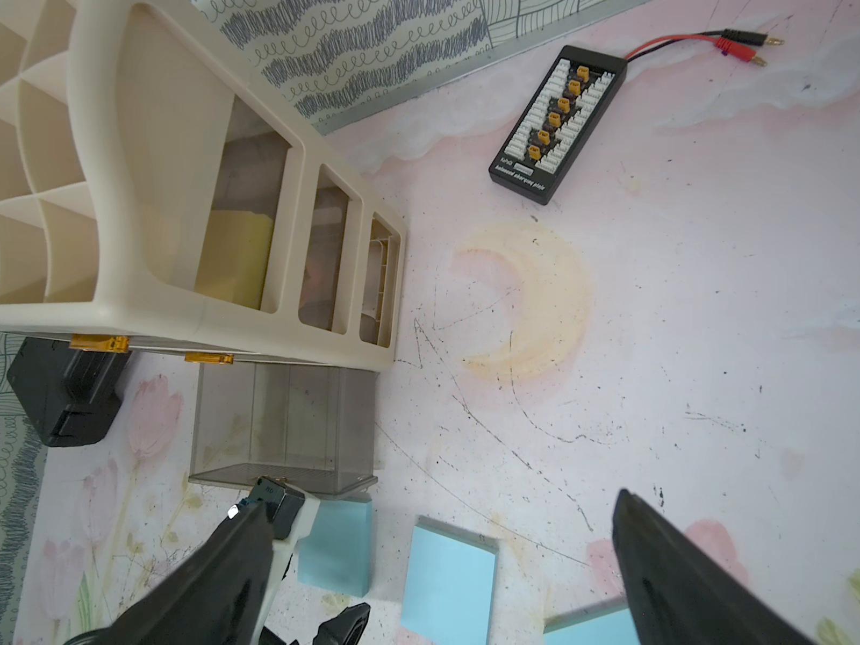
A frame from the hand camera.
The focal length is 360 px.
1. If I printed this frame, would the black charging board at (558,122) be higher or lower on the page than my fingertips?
higher
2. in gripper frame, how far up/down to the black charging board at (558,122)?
up: 3.5 in
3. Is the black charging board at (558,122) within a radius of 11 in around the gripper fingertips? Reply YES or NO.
NO
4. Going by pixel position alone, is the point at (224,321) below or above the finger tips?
above
